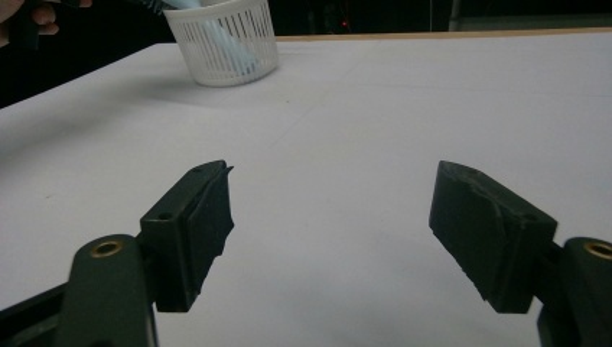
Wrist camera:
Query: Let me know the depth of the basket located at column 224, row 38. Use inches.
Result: Approximately 13.7 inches
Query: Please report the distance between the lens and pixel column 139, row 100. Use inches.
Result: Approximately 16.3 inches
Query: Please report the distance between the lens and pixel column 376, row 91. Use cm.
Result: Approximately 31.5 centimeters
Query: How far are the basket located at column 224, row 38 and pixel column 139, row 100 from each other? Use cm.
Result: Approximately 15.5 centimeters
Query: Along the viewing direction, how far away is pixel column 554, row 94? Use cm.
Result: Approximately 25.9 centimeters
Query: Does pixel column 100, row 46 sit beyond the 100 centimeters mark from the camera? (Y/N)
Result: N
